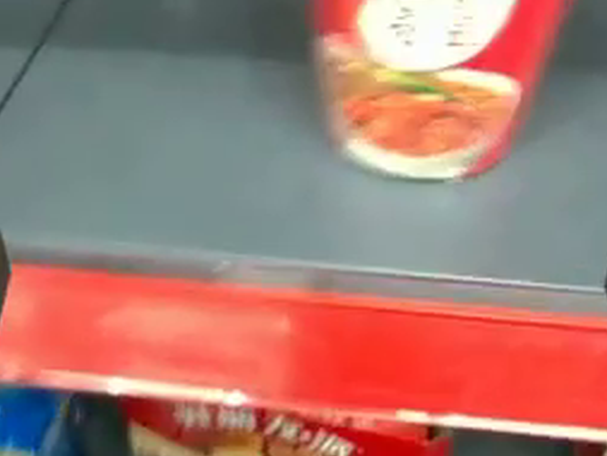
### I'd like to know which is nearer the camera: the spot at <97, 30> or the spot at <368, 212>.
Pretty sure it's the spot at <368, 212>.

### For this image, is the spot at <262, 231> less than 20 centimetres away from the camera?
no

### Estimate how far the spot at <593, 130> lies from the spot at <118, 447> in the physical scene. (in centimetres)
Estimated: 47.2 centimetres.

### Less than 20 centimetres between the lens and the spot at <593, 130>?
no

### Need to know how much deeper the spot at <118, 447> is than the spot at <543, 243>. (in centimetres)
Approximately 37.3 centimetres.

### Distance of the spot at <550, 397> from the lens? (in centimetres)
25.2 centimetres from the camera.

